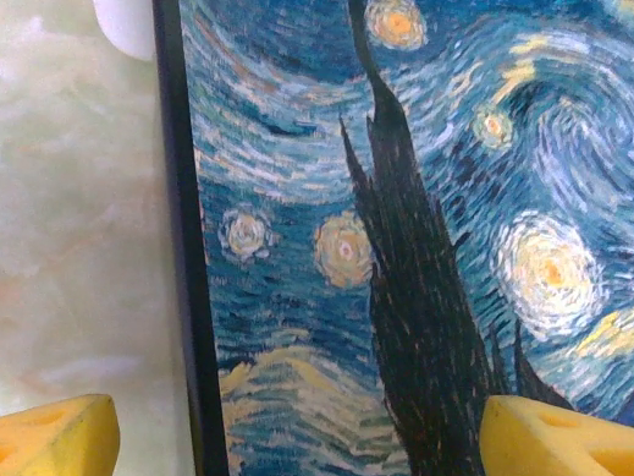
- the camera and the box at (452, 191) less than 5 cm apart?
- No
- Work out how far the surface at (108, 145) is from the camera's viewpoint. [cm]
- 17.6 cm
- Which one is more distant from the lens: the surface at (82, 115) or the surface at (490, 157)?
- The surface at (82, 115)
